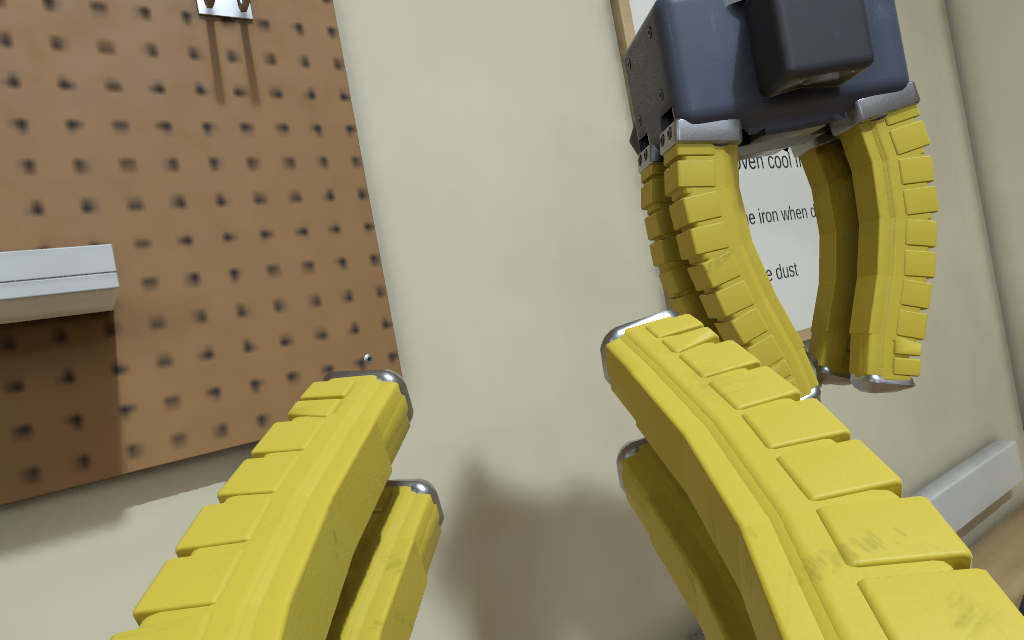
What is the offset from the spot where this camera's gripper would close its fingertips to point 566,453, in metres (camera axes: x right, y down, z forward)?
(0.050, 0.098, 0.457)

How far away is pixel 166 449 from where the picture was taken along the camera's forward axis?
0.402 m

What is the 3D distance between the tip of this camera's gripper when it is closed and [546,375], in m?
0.455

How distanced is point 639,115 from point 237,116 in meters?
0.309

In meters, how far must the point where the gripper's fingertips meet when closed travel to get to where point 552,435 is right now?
0.458

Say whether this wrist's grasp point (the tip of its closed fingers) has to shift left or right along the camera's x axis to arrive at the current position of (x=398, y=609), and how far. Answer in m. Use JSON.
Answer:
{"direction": "left", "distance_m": 0.023}

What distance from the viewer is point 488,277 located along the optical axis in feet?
1.879

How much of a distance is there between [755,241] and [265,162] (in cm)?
56.5

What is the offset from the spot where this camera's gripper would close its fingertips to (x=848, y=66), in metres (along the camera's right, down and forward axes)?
(0.109, -0.110, 0.065)

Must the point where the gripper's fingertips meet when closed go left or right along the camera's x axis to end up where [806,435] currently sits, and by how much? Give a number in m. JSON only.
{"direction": "right", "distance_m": 0.041}

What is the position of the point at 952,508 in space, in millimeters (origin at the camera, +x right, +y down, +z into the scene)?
(648, 277, 941)

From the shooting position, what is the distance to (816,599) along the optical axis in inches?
2.71

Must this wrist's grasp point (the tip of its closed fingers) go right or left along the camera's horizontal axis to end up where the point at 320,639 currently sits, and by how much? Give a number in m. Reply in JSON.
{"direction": "left", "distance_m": 0.028}

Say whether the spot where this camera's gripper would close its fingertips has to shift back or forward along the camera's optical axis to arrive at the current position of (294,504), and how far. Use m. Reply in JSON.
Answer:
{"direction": "back", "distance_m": 0.044}

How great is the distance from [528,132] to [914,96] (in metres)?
0.413

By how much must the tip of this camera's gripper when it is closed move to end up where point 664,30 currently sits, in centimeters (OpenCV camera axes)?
(5.3, -13.1, 8.4)

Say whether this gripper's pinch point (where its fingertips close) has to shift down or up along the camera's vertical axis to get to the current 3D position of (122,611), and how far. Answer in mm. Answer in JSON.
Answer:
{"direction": "down", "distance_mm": 155}

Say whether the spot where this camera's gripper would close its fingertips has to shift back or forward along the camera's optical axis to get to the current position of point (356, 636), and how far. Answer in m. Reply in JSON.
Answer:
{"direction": "back", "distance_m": 0.031}

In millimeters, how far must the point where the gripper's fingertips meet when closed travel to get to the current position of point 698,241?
121

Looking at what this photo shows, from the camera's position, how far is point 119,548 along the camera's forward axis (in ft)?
1.318
